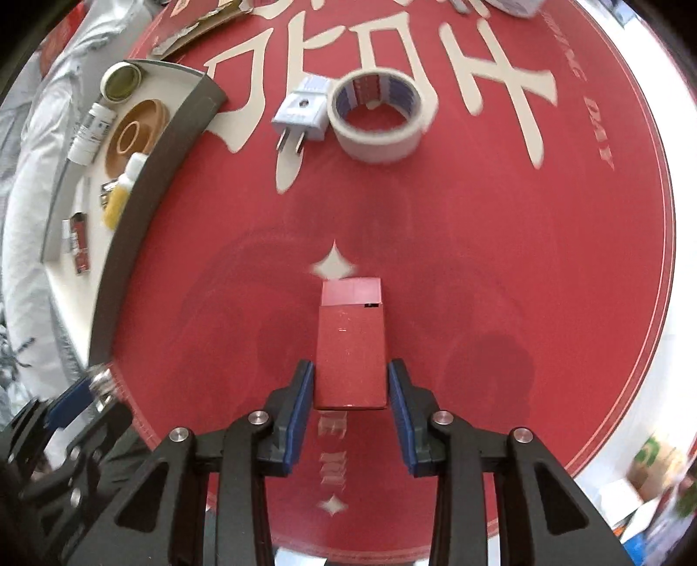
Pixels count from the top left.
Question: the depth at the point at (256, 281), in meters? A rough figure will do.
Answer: approximately 0.18 m

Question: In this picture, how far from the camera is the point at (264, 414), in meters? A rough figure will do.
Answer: approximately 0.07 m

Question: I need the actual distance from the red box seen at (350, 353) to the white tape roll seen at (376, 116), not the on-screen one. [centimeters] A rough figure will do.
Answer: approximately 15 cm

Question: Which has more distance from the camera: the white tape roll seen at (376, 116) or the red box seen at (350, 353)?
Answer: the white tape roll

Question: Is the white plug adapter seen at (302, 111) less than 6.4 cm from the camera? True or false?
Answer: false

